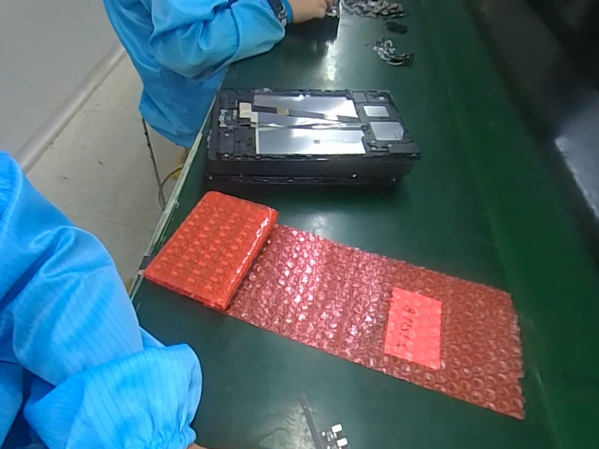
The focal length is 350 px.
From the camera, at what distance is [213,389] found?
11.64 inches

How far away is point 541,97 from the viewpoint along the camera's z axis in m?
1.21

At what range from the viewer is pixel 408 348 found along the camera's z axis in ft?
1.08

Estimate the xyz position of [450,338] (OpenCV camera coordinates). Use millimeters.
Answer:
(142, 108, 339)

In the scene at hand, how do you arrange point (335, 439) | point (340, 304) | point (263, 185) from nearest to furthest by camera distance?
point (335, 439) → point (340, 304) → point (263, 185)

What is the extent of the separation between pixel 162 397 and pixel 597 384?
1.268ft

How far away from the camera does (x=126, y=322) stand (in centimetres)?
28.6

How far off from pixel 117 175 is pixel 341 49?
1.05 meters

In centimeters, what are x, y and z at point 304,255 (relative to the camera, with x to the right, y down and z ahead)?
(0.5, 3.3, 37.7)

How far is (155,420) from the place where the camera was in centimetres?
23.0

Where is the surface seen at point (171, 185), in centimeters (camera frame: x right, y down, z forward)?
(-50.3, -15.4, 134.7)

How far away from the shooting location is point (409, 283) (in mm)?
369

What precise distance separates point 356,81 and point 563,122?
1.04 meters

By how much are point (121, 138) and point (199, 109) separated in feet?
2.67

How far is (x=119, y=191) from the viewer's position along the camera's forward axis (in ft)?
4.32

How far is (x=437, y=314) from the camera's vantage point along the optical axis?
1.158 feet

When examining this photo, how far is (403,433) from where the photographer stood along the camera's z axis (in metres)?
0.29

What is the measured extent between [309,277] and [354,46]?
0.54 meters

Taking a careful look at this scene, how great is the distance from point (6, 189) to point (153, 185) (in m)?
1.06

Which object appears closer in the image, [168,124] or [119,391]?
[119,391]

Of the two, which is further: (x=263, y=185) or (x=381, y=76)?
(x=381, y=76)

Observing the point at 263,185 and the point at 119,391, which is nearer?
the point at 119,391

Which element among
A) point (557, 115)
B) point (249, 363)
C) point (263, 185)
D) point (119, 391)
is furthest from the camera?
point (557, 115)
